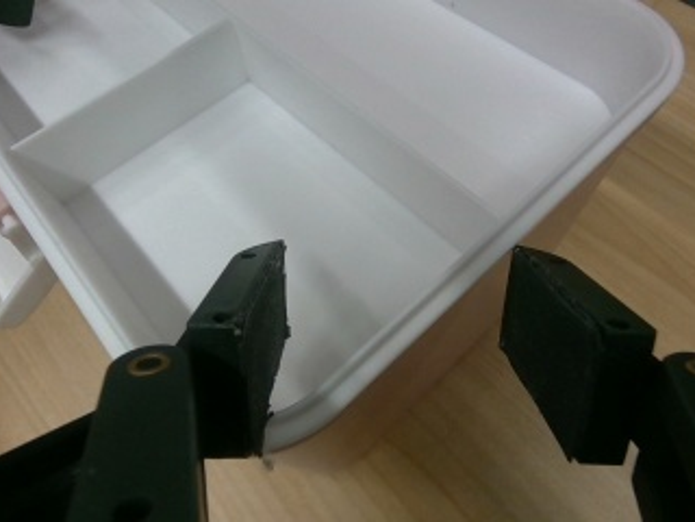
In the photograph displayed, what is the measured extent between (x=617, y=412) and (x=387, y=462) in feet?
0.473

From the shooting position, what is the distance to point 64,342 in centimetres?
23.6

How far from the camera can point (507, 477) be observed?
7.63 inches

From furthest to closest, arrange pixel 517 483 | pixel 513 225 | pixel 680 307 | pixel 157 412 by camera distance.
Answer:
pixel 680 307 → pixel 517 483 → pixel 513 225 → pixel 157 412

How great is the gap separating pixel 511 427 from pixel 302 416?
0.148m

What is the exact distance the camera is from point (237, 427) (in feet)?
0.244

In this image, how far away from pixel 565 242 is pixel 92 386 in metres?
0.244

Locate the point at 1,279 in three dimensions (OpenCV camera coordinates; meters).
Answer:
(-0.176, 0.009, 0.239)

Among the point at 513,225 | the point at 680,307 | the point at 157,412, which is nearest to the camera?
the point at 157,412

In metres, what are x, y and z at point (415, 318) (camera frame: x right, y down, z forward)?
(0.013, 0.011, 0.093)

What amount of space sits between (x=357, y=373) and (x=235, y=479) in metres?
0.142

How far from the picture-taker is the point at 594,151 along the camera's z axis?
0.120 meters

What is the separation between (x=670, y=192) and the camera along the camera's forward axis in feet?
0.826

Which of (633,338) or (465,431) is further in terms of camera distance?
(465,431)

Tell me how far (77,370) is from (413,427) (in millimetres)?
163

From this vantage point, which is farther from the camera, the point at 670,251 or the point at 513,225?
the point at 670,251

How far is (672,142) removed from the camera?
0.878 feet

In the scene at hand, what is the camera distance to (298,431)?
84 mm

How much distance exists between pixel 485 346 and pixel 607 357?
15.5 centimetres

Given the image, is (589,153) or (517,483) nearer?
(589,153)

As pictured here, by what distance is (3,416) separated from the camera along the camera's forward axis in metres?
0.220

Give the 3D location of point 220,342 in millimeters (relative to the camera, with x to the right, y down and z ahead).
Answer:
(-19, 12, 70)

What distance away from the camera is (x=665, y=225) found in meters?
0.242
